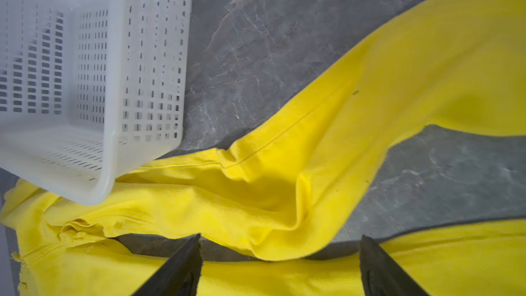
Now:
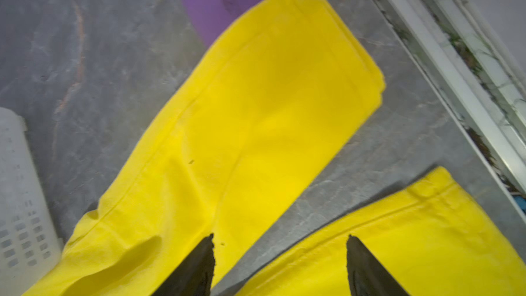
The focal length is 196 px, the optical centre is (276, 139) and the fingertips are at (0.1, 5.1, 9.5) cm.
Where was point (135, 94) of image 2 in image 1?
[339, 7]
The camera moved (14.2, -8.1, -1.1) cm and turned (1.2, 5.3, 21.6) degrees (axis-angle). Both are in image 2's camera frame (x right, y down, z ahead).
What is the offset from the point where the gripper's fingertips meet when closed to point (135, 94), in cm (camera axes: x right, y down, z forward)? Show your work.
Same point in image 1: (339, 7)
Lens distortion: small
Without the rotation = (339, 7) rotated by (-1.2, -5.3, -21.6) degrees = (269, 4)
Disparity in x = 269 − 135 = 134 px
Pixels from centre = 269 − 276 = -7 px
Depth = (focal length × move right − pixels from centre × move ahead) ÷ disparity = (196 × 14.2 − (-7) × (-1.1)) ÷ 134 = (2783.2 − 7.7) ÷ 134 = 2775.5 ÷ 134 = 20.7 cm
Right of the camera ≈ -14.9 cm
Down from the camera ≈ -4.4 cm
From the fingertips = (right, down, depth) − fingertips = (-14.9, -4.4, 20.7) − (0.1, 5.1, 9.5) = (-15.0, -9.5, 11.2) cm
Between the fingers? no
